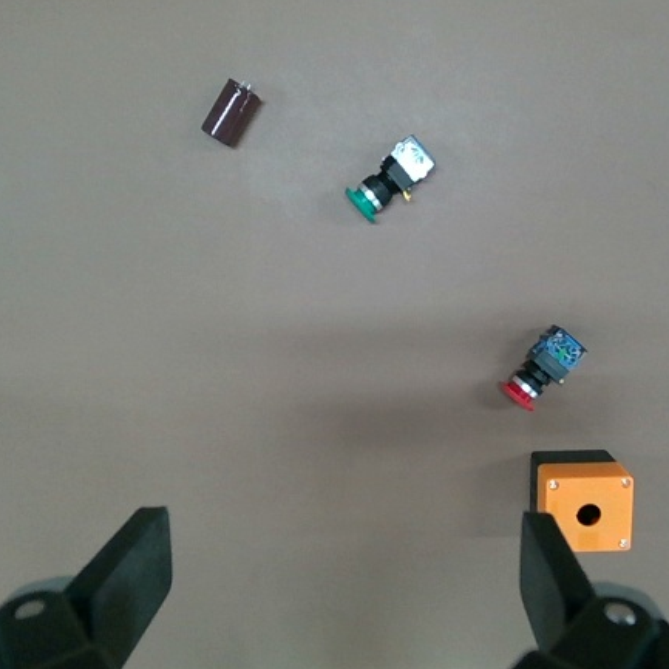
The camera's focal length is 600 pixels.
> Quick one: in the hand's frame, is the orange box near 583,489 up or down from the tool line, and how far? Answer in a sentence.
Move 14.2 cm down.
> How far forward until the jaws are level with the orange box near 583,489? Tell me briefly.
Around 34.6 cm to go.
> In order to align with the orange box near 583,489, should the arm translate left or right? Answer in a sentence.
Pretty sure it's right.
